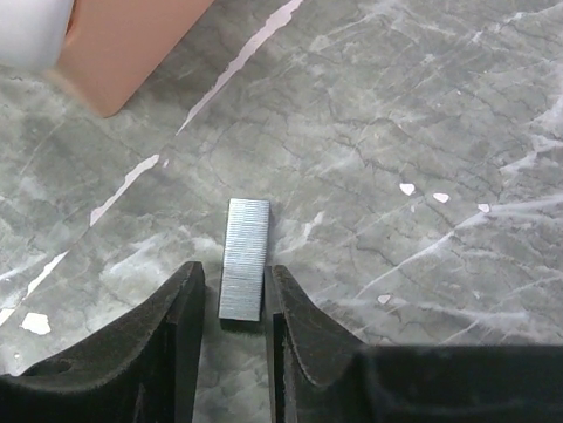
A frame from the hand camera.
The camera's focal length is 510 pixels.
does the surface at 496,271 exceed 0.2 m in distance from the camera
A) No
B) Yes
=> A
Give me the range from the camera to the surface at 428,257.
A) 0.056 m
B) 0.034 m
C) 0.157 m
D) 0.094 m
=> C
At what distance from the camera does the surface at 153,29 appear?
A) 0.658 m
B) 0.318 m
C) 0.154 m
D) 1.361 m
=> C
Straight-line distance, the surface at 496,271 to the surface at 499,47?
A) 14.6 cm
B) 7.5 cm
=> B
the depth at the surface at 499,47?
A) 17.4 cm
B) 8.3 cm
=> A
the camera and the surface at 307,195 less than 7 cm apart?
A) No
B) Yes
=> A
